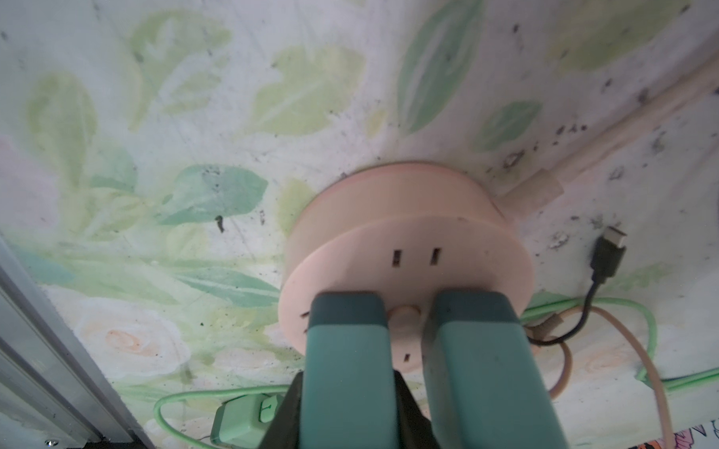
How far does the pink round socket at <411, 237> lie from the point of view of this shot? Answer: About 8.2 centimetres.
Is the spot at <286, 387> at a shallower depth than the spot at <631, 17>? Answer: No.
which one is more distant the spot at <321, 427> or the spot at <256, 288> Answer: The spot at <256, 288>.
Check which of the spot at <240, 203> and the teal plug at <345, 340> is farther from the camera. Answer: The spot at <240, 203>.
